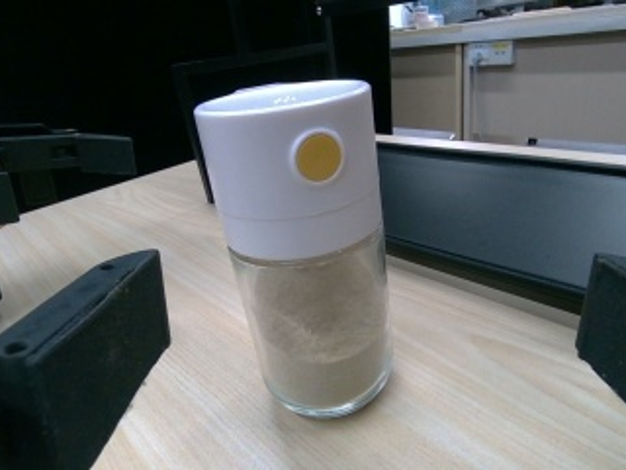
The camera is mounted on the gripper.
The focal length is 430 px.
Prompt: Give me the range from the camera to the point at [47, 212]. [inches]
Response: Somewhere near 20.7 inches.

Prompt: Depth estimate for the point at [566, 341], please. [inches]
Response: Its depth is about 8.0 inches.

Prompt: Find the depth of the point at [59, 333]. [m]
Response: I'd say 0.063 meters.

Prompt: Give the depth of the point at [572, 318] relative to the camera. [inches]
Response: Roughly 8.6 inches from the viewpoint.

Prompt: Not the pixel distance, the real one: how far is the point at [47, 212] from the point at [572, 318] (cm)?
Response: Straight line: 55.6 centimeters.

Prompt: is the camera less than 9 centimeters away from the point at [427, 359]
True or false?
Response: False.

